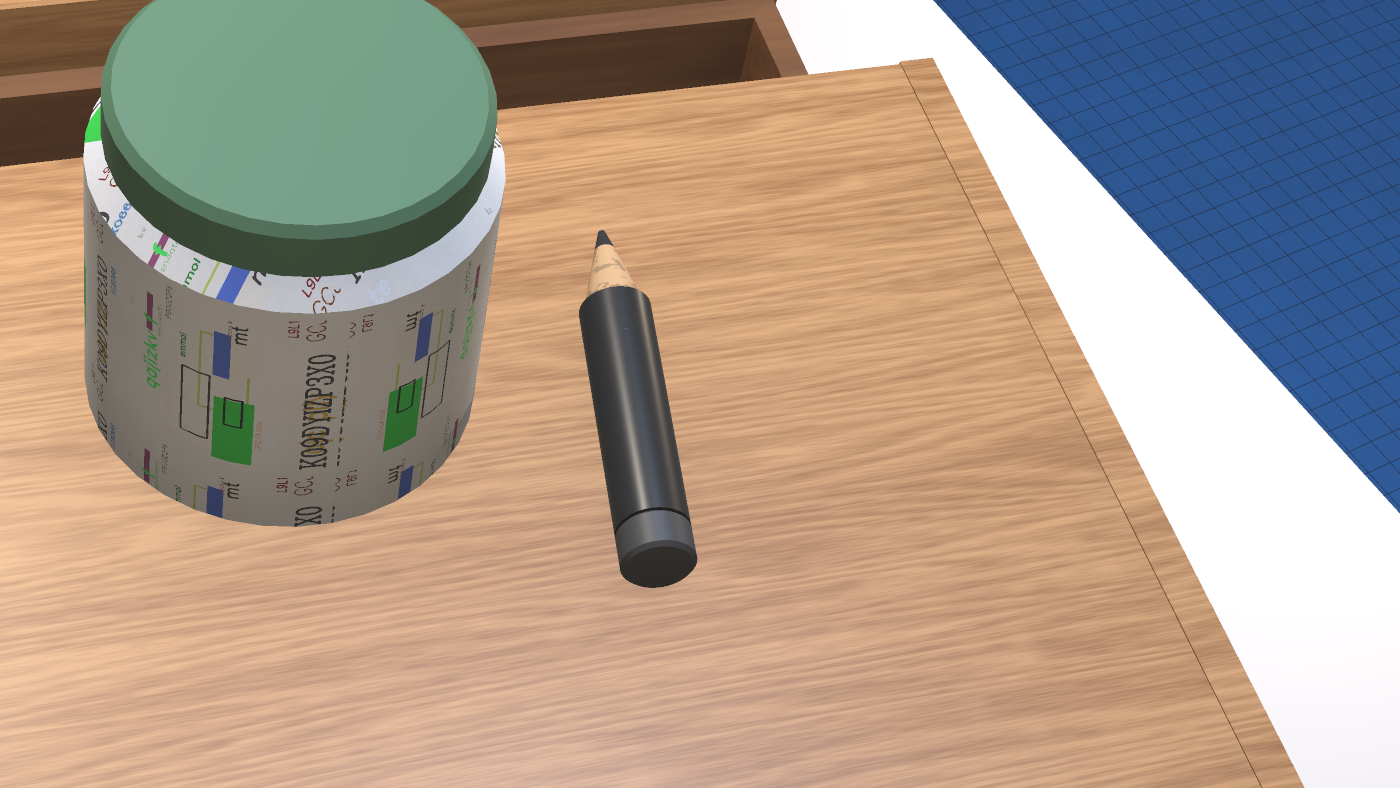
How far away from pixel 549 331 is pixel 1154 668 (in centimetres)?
16.2

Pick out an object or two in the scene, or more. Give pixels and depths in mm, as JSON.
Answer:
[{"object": "jar", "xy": [288, 251], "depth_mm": 583}]

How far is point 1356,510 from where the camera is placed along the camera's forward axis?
1297 mm

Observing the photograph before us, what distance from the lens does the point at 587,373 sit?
69.5cm

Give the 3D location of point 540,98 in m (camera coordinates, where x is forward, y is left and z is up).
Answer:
(0.837, 0.045, 0.084)

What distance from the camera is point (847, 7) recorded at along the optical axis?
146.1 centimetres

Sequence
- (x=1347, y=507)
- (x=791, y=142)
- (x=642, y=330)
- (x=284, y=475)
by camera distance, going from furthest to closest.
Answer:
1. (x=1347, y=507)
2. (x=791, y=142)
3. (x=642, y=330)
4. (x=284, y=475)

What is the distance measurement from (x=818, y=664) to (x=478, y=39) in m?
0.24

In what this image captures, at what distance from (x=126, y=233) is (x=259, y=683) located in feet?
0.33

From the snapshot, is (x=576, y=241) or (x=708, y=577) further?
(x=576, y=241)

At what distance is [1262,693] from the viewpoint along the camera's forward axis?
4.014 feet

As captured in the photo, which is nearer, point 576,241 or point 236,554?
point 236,554

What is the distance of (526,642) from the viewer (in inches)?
25.28

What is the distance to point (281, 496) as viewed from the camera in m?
0.64

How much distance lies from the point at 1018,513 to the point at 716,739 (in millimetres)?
100

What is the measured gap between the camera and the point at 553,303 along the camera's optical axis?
2.321 ft

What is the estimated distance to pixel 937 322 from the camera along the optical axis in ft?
2.37

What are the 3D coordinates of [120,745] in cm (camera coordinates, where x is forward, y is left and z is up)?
(60.9, 12.0, -7.3)
